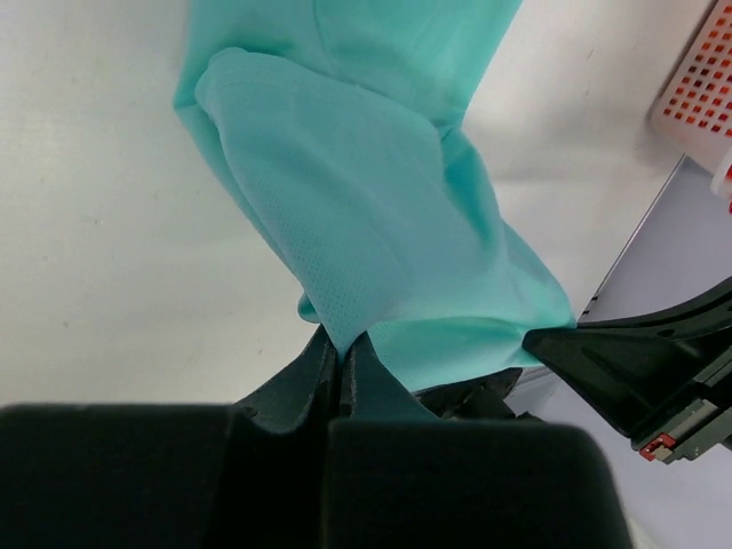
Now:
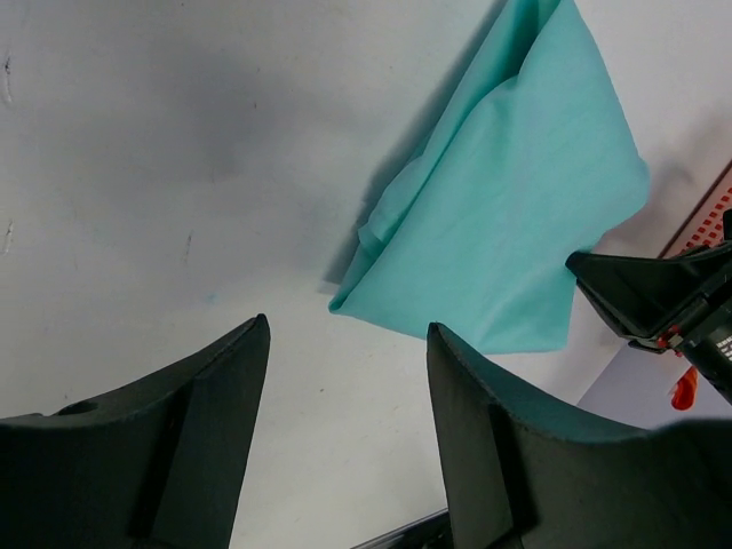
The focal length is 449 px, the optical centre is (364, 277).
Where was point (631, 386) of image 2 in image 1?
[689, 225]
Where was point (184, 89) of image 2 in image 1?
out of view
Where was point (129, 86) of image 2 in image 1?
out of view
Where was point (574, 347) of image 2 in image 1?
[592, 159]
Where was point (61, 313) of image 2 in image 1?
out of view
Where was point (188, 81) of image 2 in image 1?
out of view
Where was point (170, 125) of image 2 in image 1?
out of view
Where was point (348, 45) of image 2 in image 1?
out of view
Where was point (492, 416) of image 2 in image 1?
on the gripper
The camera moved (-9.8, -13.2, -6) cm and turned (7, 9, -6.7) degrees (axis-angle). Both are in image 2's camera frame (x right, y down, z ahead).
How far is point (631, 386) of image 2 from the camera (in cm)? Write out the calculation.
In image 1: (689, 225)
Lens distortion: small
Without the rotation = (689, 225) rotated by (-7, -9, 6.7) degrees = (592, 313)
Shift in y = 313 - 386 = -73 px
Pixels from centre = 313 - 277 = 36 px
Depth = (focal length × move down - pixels from centre × move ahead) / shift = (449 × (-13.2) - 36 × (-6)) / (-73) = (-5926.8 - (-216)) / (-73) = -5710.8 / (-73) = 78.2 cm
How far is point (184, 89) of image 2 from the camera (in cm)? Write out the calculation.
In image 1: out of view, so can't triangulate
Estimated depth ≈ 16.4 cm
